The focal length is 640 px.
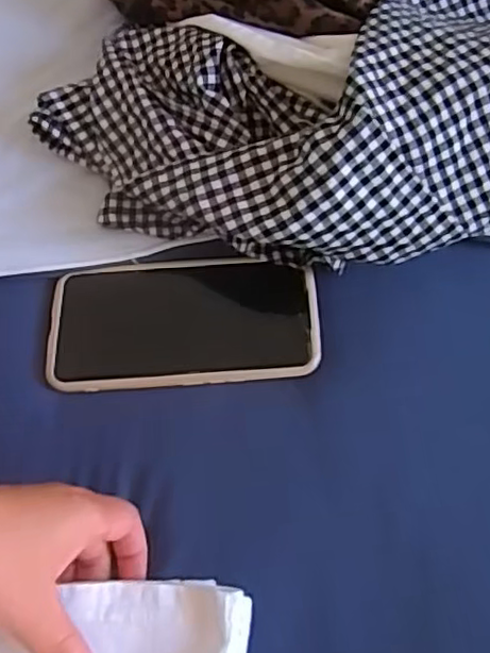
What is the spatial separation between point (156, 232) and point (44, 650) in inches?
9.27

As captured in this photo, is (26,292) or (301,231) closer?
(301,231)

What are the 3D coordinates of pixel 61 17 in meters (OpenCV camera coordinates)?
(-0.153, -0.257, 0.503)

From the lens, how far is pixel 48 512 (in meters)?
0.328

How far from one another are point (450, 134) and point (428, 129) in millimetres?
15

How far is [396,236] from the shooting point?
378 mm

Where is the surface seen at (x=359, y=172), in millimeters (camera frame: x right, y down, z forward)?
(65, -88, 350)

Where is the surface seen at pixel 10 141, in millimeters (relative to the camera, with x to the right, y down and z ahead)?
(-170, -135, 456)

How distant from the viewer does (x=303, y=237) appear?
0.366m

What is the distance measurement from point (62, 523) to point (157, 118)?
236 mm

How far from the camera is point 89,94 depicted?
17.11 inches

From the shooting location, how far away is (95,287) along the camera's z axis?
43.7cm

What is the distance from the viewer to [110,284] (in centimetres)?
43.8

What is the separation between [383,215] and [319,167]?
50 millimetres

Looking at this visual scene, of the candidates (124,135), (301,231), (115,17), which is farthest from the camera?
(115,17)

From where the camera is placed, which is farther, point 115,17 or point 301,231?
point 115,17

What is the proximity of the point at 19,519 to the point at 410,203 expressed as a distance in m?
0.257

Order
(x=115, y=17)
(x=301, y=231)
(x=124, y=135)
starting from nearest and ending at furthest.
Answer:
(x=301, y=231)
(x=124, y=135)
(x=115, y=17)

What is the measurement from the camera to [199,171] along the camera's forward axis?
0.381 meters

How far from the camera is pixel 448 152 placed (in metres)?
0.358

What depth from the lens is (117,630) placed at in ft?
1.142
